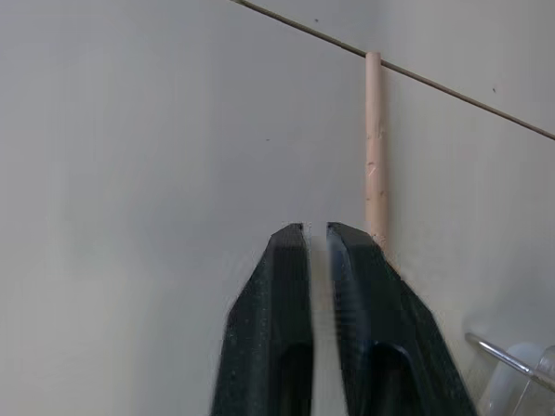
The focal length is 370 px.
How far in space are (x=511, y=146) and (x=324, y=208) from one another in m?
0.083

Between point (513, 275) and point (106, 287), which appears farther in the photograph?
point (513, 275)

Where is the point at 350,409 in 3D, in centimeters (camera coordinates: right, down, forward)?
(1.4, 3.8, 6.8)

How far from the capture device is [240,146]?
0.104 meters

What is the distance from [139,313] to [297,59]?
0.276ft

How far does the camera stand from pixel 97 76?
3.62 inches

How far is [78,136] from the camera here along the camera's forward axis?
91 mm

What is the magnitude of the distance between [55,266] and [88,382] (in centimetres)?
3.1

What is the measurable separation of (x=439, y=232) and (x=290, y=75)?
0.073 meters

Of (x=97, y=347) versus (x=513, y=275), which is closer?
(x=97, y=347)

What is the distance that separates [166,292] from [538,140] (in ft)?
0.487

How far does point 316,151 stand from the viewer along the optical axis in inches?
4.37

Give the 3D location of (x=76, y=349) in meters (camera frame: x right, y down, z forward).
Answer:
(-0.051, 0.036, 0.093)

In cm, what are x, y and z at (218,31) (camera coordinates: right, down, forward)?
(-1.6, -4.9, 10.1)

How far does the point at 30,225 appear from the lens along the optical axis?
89 mm

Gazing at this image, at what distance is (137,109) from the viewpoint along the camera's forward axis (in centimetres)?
9.5

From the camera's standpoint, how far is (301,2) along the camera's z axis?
0.109m

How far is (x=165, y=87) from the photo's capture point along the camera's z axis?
0.097m

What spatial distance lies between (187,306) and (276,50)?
0.253 feet

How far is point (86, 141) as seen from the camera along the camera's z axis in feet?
0.301
